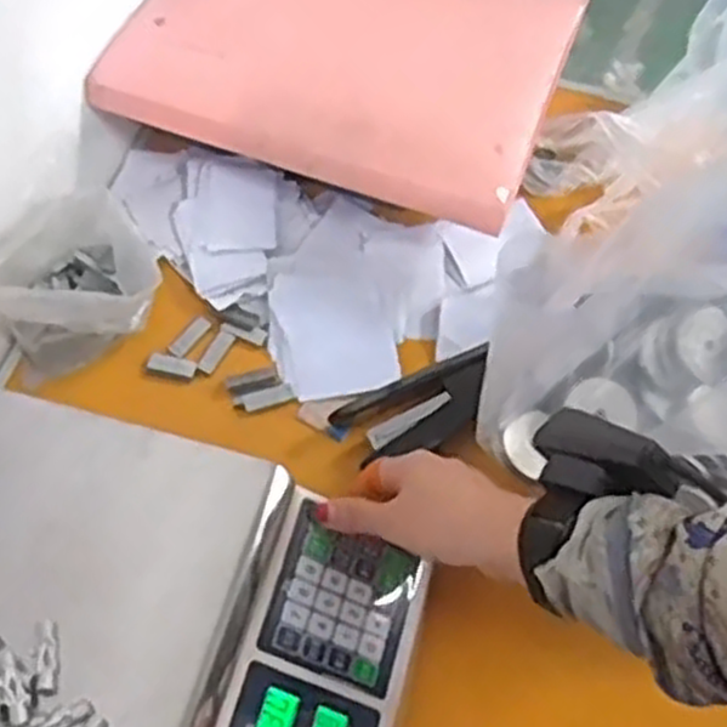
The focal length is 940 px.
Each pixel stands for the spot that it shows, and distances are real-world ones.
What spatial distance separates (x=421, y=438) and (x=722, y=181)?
0.28m

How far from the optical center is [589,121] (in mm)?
687

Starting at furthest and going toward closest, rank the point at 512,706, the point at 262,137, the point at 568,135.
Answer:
the point at 568,135 > the point at 262,137 > the point at 512,706

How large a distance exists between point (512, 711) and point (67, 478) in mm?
297

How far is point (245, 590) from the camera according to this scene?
1.703 feet

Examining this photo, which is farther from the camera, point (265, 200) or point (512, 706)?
point (265, 200)

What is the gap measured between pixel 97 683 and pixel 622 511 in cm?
27.2

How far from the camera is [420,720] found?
1.871 ft

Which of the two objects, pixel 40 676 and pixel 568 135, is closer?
pixel 40 676

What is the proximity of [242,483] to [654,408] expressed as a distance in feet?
0.80

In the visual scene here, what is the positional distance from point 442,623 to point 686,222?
1.096 ft

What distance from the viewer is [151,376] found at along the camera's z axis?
67.3 cm

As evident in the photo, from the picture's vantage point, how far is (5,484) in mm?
532

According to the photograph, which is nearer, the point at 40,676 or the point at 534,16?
the point at 40,676

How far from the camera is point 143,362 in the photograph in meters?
0.68

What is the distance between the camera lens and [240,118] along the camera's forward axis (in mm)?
648

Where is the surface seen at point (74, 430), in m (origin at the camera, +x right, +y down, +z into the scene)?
(-0.166, 0.038, 0.545)

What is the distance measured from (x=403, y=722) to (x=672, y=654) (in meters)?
0.21

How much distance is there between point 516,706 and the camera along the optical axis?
58.4cm

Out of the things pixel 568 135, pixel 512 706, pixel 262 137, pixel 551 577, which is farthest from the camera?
pixel 568 135

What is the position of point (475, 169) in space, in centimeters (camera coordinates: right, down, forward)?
(7.6, -13.3, 63.8)

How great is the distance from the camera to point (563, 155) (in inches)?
28.66

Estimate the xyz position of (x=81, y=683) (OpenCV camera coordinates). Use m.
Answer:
(-0.141, 0.159, 0.483)
